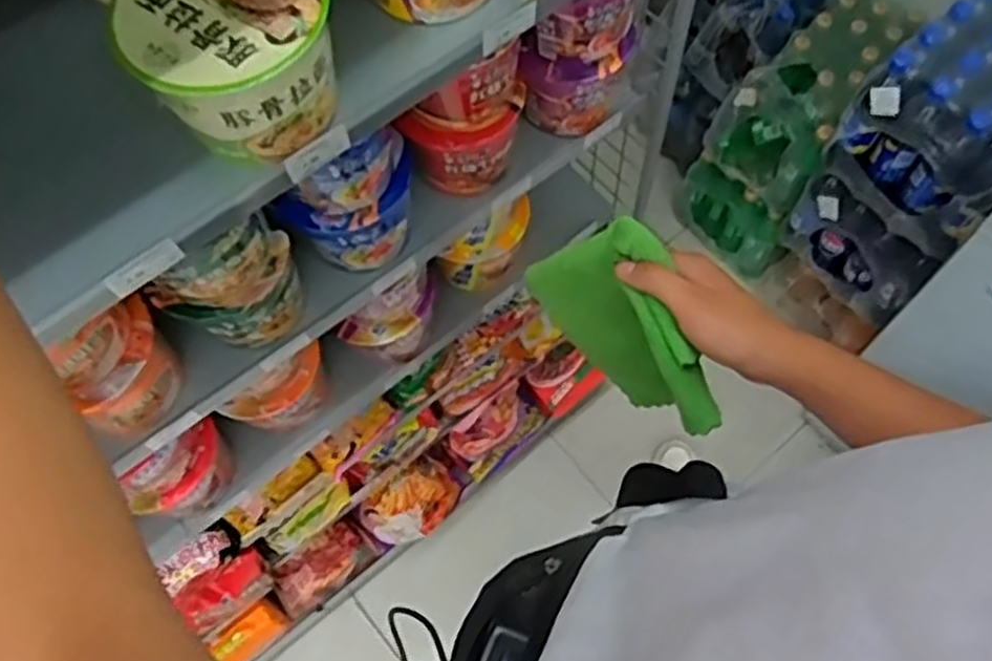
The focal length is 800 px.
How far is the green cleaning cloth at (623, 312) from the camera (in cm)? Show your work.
Opposite edges: (575, 241), (713, 431)
Real span ≈ 18.0 cm
Span in the image = √((713 − 575)² + (431 − 241)²) = 235 px
Distance from the camera = focal length × real span / span in the image = 800 × 18.0 / 235 = 61.3 cm
